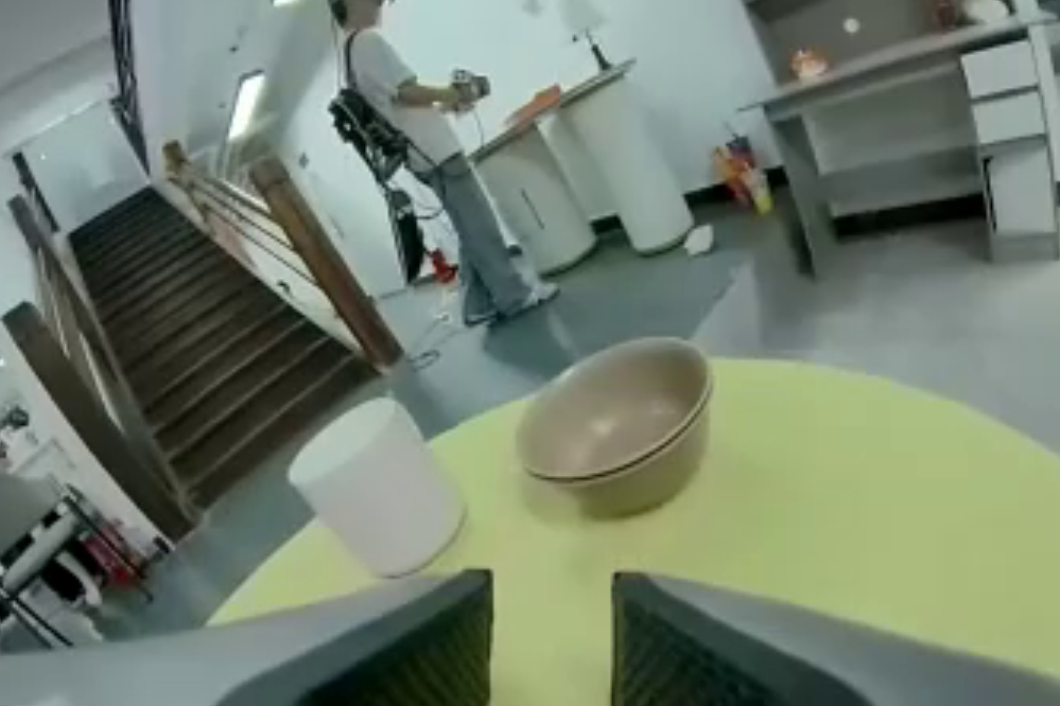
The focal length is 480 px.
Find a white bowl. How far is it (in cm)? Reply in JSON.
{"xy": [377, 488], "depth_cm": 26.9}
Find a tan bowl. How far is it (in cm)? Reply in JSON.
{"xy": [619, 418], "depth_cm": 30.7}
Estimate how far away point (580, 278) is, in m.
2.15
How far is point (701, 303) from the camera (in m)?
1.38
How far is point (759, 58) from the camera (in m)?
1.61
